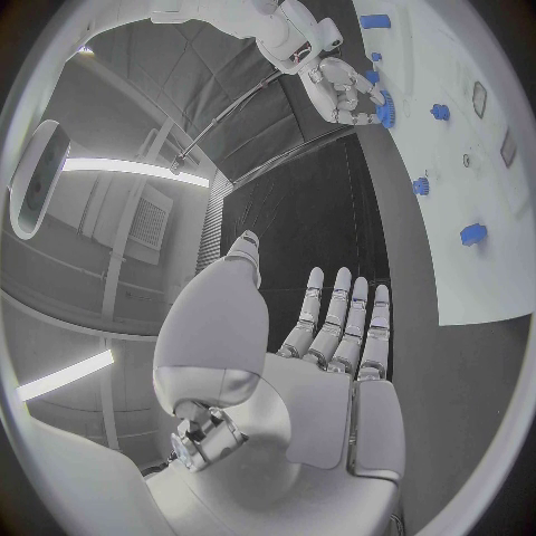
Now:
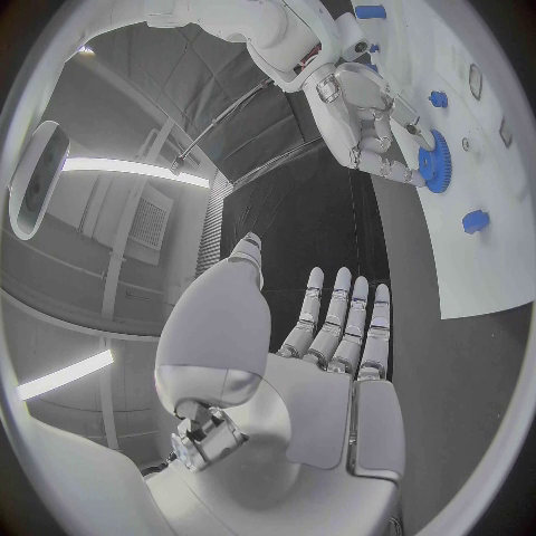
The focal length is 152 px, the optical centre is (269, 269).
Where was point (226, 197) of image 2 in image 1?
[225, 196]
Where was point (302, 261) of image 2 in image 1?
[301, 261]
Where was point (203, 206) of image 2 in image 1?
[203, 205]
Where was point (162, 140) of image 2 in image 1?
[162, 139]
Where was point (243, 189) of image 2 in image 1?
[243, 188]
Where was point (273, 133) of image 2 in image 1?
[272, 132]
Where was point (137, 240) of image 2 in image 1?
[137, 240]
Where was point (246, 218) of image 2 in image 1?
[246, 217]
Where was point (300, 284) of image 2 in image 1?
[300, 283]
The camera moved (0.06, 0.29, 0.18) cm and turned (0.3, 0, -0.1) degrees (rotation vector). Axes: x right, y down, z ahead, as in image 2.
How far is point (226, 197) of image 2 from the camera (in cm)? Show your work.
Match in image 1: (225, 196)
Lens distortion: too large to triangulate
Depth ≈ 147.4 cm
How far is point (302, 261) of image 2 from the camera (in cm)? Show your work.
Match in image 1: (301, 261)
Lens distortion: small
With the camera's turn undone = (301, 261) rotated by (-0.3, 0, 0.1) degrees = (301, 262)
Parallax in x = 301 - 302 = -1 px, too small to triangulate
Depth ≈ 84.0 cm
